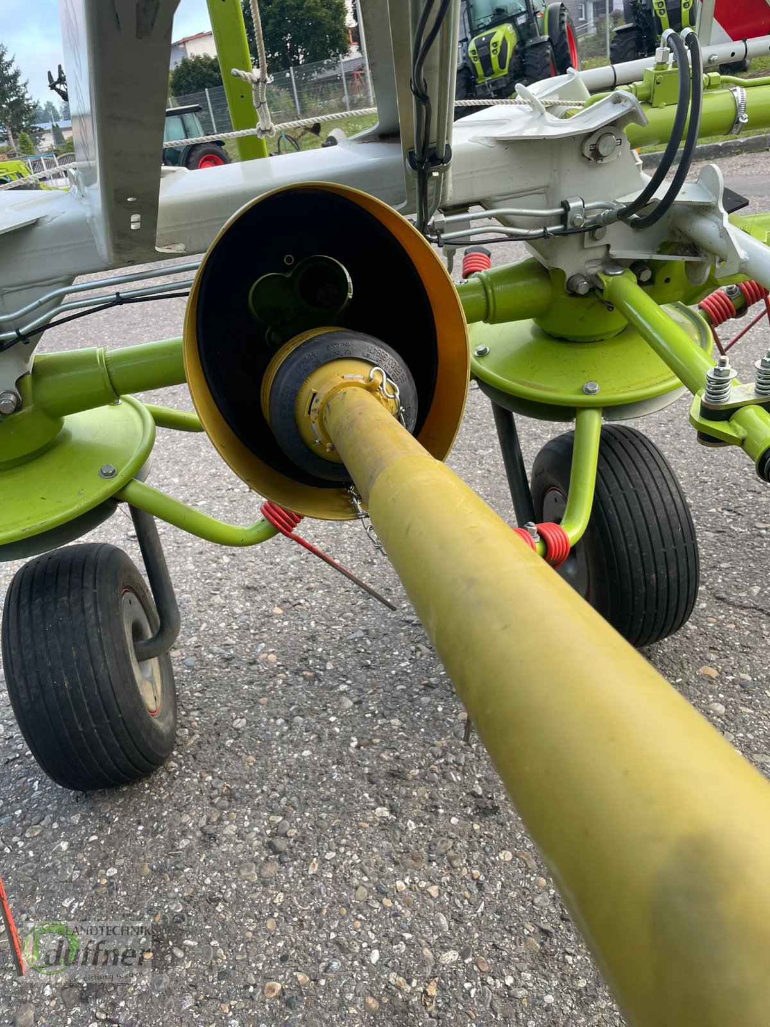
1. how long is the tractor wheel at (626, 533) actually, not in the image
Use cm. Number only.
38.3
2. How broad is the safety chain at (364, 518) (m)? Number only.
0.015
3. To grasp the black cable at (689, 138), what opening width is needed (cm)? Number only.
1.8
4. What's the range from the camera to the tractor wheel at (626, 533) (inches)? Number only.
72.4
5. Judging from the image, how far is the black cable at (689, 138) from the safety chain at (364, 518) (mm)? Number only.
749
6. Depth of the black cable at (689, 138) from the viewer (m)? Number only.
1.611
